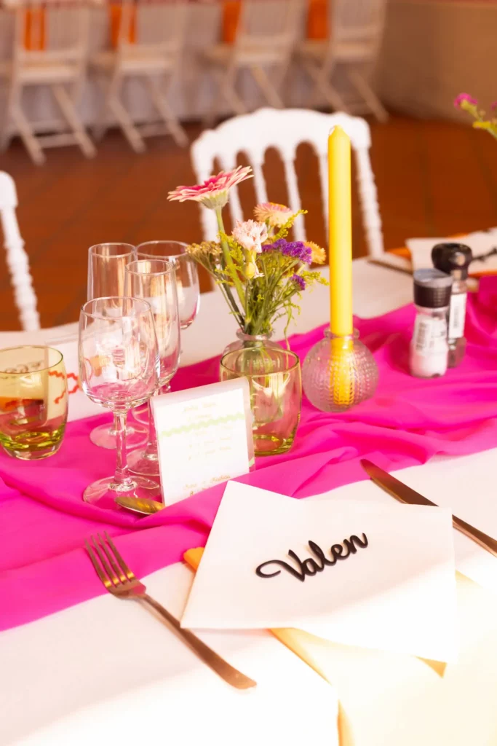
Actual length of the wine glass @ (x=167, y=334), please. [cm] 18.6 cm
How far is it from the yellow napkin @ (x=302, y=636) over to the wine glass @ (x=167, y=334)? [cm] 31.0 cm
To pick up the yellow taper candle @ (x=340, y=231), how wide is it across? [cm] 1.8 cm
